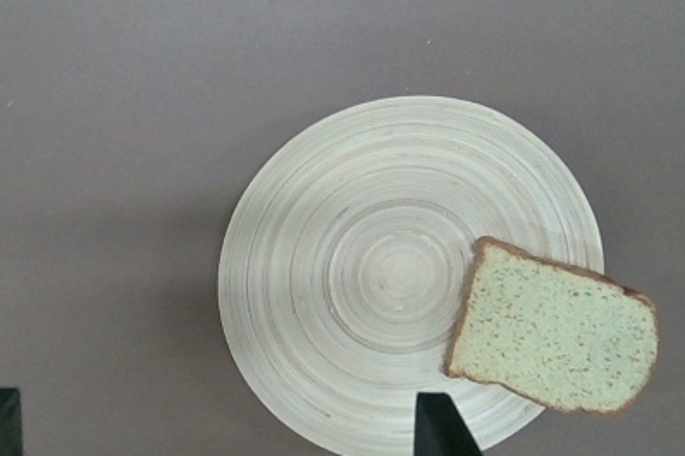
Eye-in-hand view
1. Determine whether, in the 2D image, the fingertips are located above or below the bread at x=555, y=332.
Below
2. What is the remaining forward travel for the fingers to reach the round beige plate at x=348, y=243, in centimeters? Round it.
About 37 cm
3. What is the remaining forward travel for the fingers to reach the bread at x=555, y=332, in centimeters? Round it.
About 33 cm
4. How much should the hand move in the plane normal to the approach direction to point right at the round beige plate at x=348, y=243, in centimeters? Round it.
8 cm to the right; 4 cm down
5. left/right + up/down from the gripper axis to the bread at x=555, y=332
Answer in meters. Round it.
0.23 m to the right; 0.10 m down
